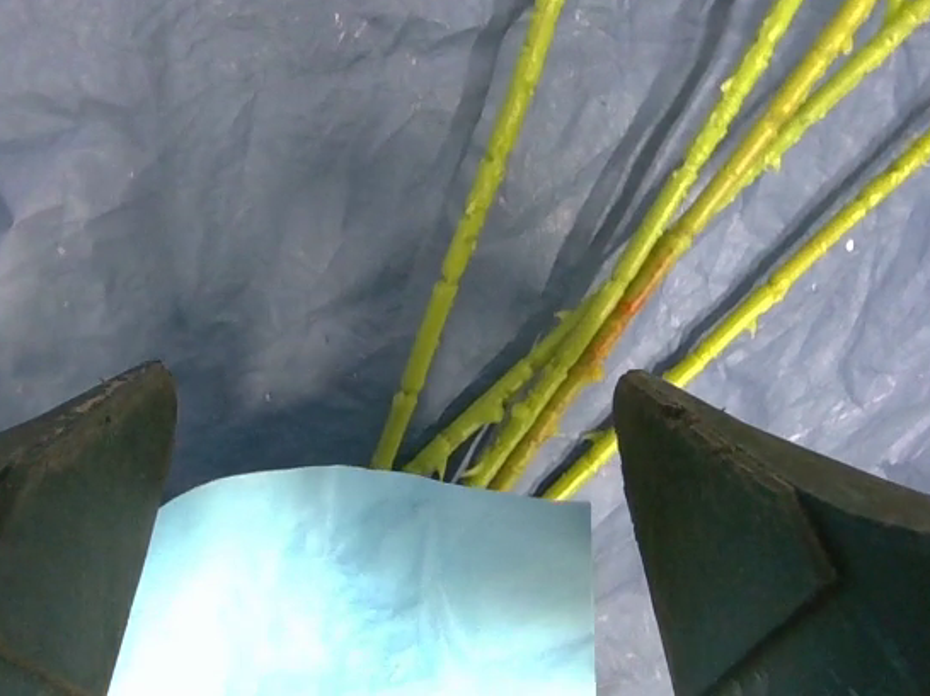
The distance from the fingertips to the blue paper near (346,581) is 1.6 inches.
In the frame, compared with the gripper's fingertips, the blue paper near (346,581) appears lower.
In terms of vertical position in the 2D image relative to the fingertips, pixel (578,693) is further down.
